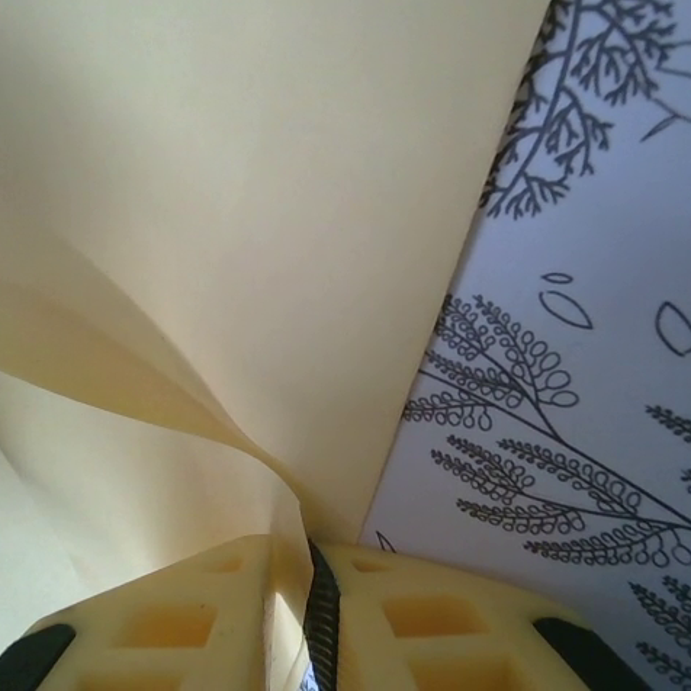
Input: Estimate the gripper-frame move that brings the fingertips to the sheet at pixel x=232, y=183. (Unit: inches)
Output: 0.4 inches to the left, 2.3 inches up and 0.4 inches forward from the fingertips.
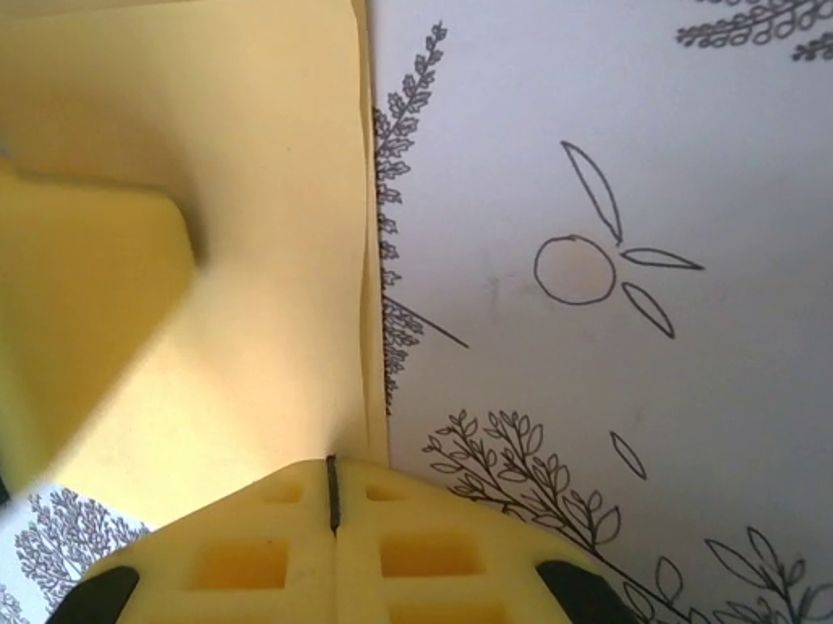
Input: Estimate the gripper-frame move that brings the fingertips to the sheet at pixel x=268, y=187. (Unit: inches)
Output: 0.4 inches to the left, 1.7 inches up and 0.5 inches forward from the fingertips.
